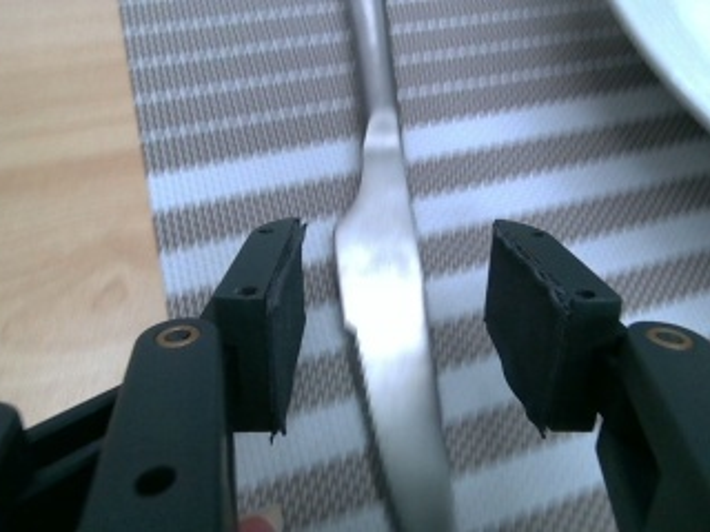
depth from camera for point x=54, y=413 10.3 cm
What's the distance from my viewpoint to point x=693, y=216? 13.7 cm
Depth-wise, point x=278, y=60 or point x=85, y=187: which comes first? point x=85, y=187
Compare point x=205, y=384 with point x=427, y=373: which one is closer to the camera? point x=205, y=384
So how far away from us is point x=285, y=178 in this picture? 12.9 cm
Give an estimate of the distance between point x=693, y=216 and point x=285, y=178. 11.8 cm
